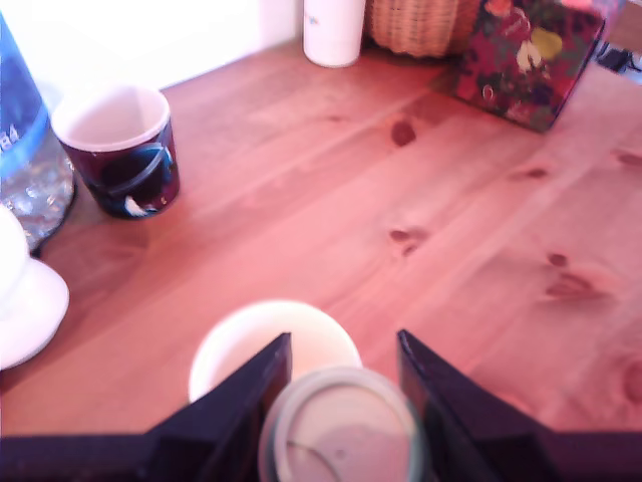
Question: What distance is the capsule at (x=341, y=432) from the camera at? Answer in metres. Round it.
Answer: 0.09

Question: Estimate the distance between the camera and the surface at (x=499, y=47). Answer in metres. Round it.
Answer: 0.45

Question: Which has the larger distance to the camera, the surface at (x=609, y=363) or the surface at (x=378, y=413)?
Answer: surface at (x=609, y=363)

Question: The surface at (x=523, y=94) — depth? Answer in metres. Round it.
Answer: 0.47

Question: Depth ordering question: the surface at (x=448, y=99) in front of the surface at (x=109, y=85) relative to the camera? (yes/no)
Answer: No

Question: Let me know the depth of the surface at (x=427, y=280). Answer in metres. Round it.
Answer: 0.35

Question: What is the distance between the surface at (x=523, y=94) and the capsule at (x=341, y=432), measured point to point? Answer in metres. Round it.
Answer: 0.47

